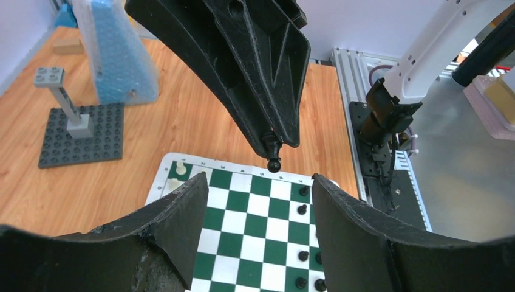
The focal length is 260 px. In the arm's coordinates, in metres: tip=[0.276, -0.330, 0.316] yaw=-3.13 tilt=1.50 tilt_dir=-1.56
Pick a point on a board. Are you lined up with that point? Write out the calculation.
Board: at (256, 234)
Spot straight below the gripper: (240, 273)
Gap right in the image ≈ 0.023 m
Gap up in the image ≈ 0.060 m
Image right, in the arm's axes = (cos(yaw), sin(yaw)) = (cos(-3.13), sin(-3.13)) = (-1.000, -0.012)
Image up, in the arm's axes = (-sin(yaw), cos(yaw)) = (0.012, -1.000)
Move = gap right × image right + gap up × image up = 0.023 × (-1.000, -0.012) + 0.060 × (0.012, -1.000) = (-0.022, -0.060) m
New position = tip + move = (0.276, -0.330) + (-0.022, -0.060) = (0.254, -0.390) m
Distance to move = √((-0.022)² + (-0.060)²) = 0.064 m
Lined up (within 0.02 m)? 0.064 ≥ 0.02, so no
